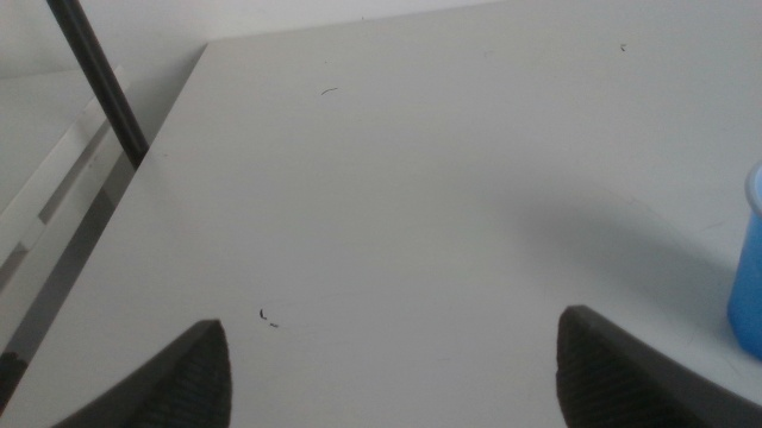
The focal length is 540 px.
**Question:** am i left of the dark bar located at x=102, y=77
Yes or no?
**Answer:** no

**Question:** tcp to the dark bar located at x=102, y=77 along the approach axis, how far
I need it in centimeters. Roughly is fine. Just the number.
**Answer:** 32

